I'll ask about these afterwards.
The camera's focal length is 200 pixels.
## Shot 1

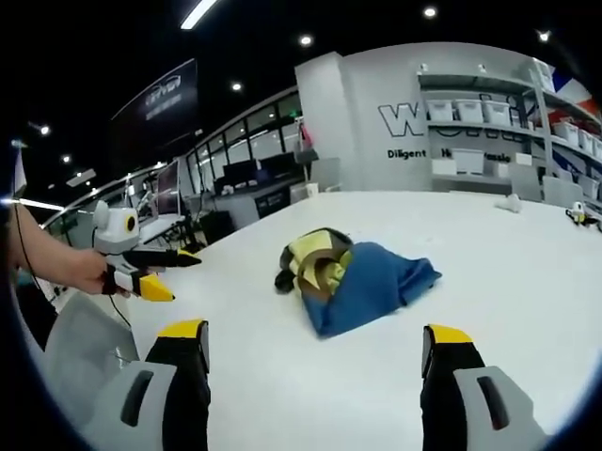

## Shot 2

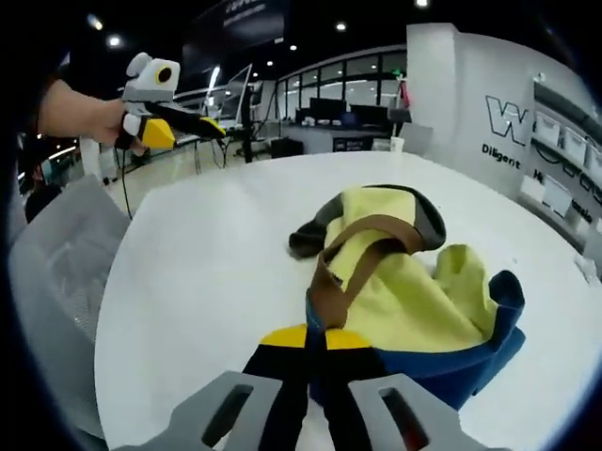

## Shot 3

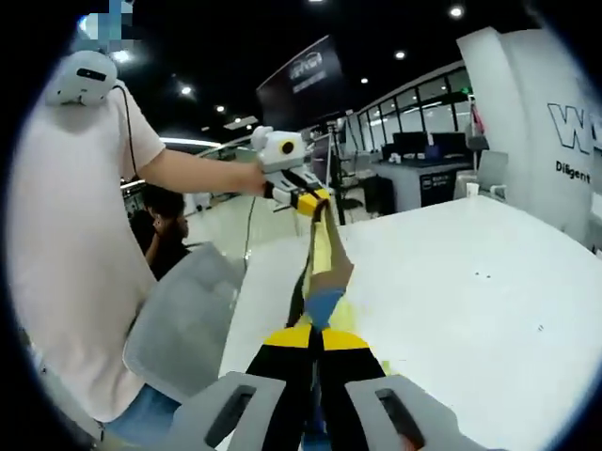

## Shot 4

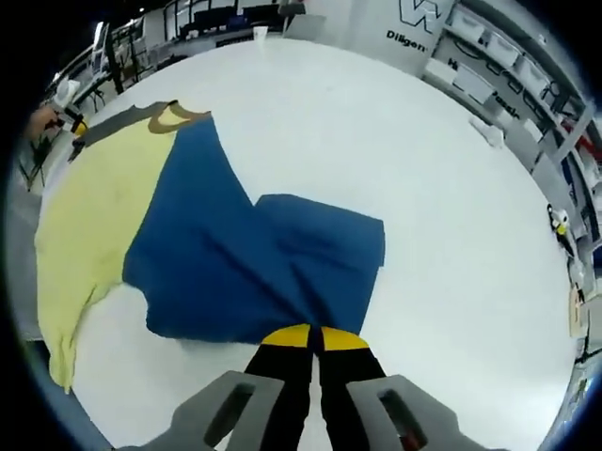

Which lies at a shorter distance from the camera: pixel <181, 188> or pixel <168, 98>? pixel <181, 188>
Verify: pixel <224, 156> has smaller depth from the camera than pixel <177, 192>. No
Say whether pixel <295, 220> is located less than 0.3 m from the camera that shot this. Yes
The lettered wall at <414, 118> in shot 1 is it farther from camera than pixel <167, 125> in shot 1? Yes
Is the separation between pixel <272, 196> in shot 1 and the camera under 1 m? No
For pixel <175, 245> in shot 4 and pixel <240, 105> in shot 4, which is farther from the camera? pixel <240, 105> in shot 4
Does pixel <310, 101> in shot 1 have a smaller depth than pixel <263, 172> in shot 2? No
